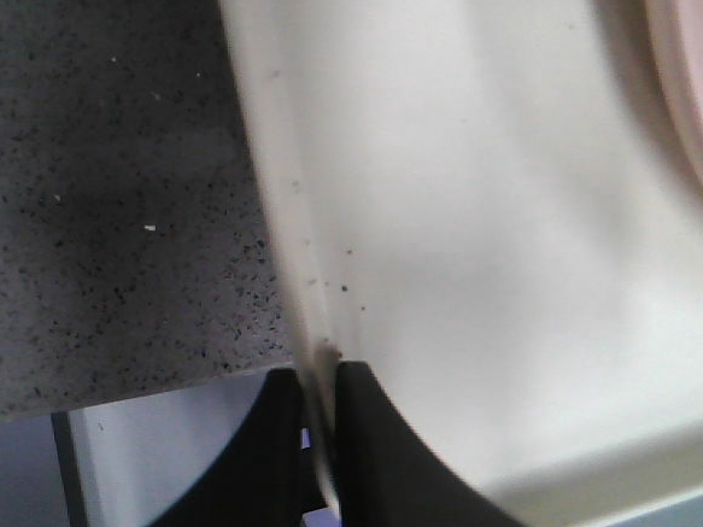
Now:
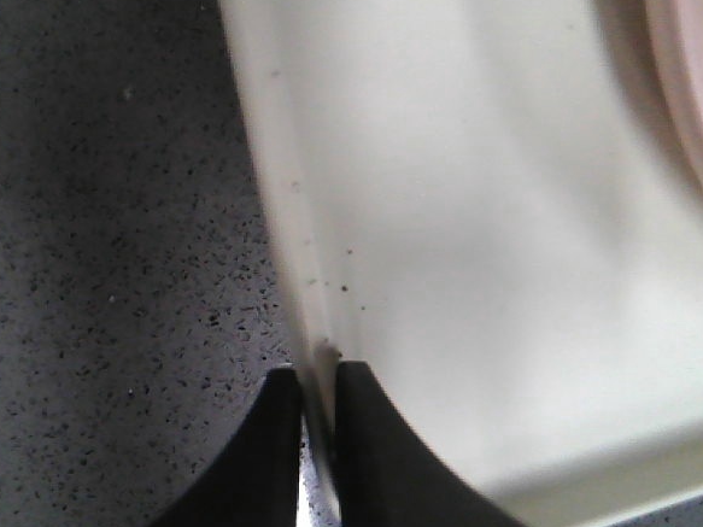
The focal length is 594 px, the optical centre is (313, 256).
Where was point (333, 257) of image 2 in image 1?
moved
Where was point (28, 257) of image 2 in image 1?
out of view
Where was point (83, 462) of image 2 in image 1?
[53, 170]
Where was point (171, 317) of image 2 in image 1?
[144, 27]
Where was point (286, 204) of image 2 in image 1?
moved
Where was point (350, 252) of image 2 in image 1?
moved
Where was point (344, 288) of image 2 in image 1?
moved
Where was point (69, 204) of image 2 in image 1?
out of view
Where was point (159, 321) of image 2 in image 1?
[132, 30]
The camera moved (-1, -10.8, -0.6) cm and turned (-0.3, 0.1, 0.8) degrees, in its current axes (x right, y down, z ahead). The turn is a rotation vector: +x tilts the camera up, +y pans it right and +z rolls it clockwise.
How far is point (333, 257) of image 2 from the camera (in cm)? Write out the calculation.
In image 1: it moved, so can't triangulate
Depth ≈ 12.8 cm
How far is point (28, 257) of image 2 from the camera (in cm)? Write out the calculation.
In image 1: out of view, so can't triangulate
Depth ≈ 22.0 cm
